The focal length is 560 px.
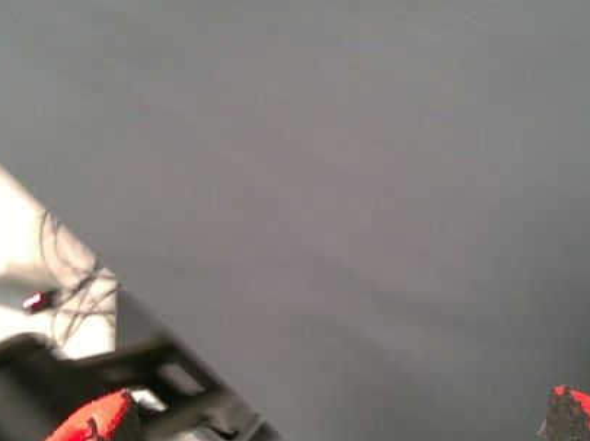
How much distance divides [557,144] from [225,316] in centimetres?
11.7

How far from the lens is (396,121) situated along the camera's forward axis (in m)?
0.163

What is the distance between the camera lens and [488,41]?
0.151 m

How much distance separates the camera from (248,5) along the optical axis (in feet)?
0.581

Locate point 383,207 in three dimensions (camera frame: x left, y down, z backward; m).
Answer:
(-0.026, -0.004, -0.167)

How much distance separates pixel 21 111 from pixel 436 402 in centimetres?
18.6

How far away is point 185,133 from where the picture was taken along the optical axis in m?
0.192

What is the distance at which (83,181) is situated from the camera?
21.3 centimetres

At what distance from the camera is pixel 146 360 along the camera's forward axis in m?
0.698

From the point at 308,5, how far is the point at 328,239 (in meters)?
0.069

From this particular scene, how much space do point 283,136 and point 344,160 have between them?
0.021m

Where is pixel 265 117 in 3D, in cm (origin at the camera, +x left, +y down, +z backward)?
(0.9, -3.2, -17.9)

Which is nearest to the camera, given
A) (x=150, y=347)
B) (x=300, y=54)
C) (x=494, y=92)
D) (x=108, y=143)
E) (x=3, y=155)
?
(x=494, y=92)

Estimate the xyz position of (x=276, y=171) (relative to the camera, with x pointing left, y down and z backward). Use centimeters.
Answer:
(0.6, -1.5, -18.0)

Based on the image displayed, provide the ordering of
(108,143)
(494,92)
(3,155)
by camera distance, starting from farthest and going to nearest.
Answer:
(3,155)
(108,143)
(494,92)

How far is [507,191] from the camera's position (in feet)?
0.502

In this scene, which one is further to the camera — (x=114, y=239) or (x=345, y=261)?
(x=114, y=239)

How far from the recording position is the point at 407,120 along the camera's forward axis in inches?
6.36

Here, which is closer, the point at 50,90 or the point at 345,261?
the point at 345,261

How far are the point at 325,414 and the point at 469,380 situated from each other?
0.163 feet

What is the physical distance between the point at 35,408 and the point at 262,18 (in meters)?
0.419

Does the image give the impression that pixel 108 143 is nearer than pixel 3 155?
Yes

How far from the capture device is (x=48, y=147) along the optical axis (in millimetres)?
218
